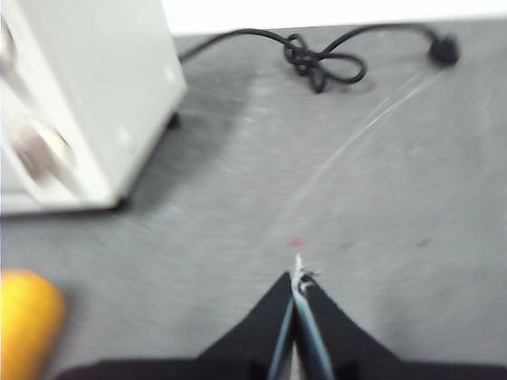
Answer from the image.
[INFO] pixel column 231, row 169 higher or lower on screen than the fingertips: Higher.
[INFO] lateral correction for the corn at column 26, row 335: Left.
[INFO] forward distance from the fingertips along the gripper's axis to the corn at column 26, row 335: 0.073 m.
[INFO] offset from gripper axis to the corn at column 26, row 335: 0.152 m to the left, 0.080 m down.
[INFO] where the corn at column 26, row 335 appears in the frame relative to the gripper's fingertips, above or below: Below.
